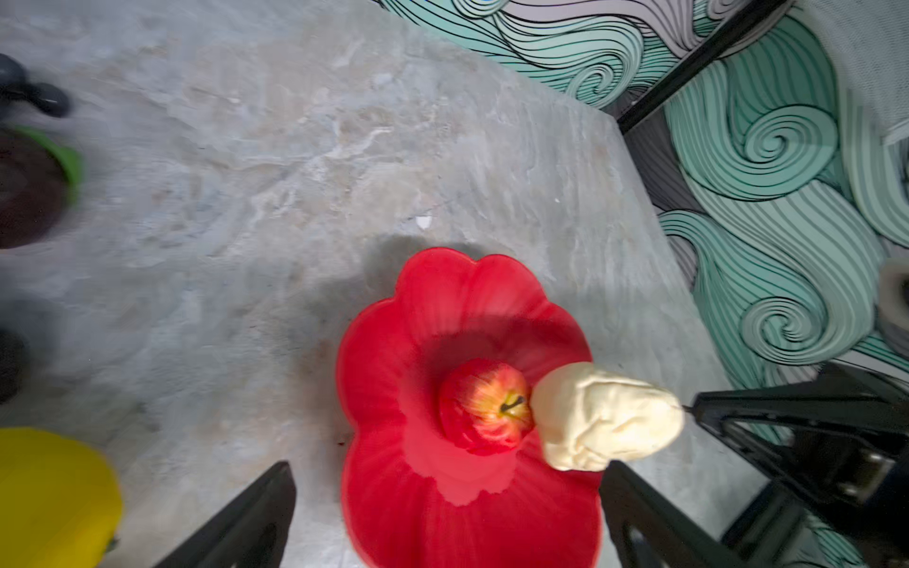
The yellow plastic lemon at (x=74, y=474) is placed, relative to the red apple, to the left in this shot.
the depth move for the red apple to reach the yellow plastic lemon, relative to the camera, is closer
